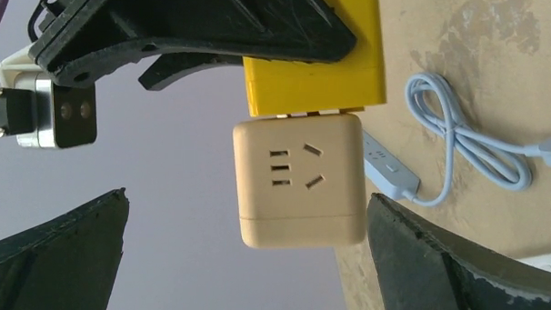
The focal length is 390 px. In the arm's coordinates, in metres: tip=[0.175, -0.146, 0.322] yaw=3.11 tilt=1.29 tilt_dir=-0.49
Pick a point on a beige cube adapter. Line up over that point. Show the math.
Beige cube adapter: at (298, 153)
Where the gripper would land: (357, 184)
Gap right in the picture ≈ -0.016 m
Gap up in the picture ≈ 0.010 m
Picture right, in the arm's axes = (cos(yaw), sin(yaw)) = (cos(3.11), sin(3.11)) = (-1.000, 0.032)
Picture up, in the arm's axes = (-sin(yaw), cos(yaw)) = (-0.032, -1.000)
Move = gap right × picture right + gap up × picture up = -0.016 × (-1.000, 0.032) + 0.010 × (-0.032, -1.000) = (0.016, -0.011) m
Target = tip + move = (0.175, -0.146) + (0.016, -0.011) = (0.191, -0.157) m
Distance to move = √(0.016² + (-0.011)²) = 0.019 m
Lined up already (within 0.02 m)? 0.019 < 0.02, so yes
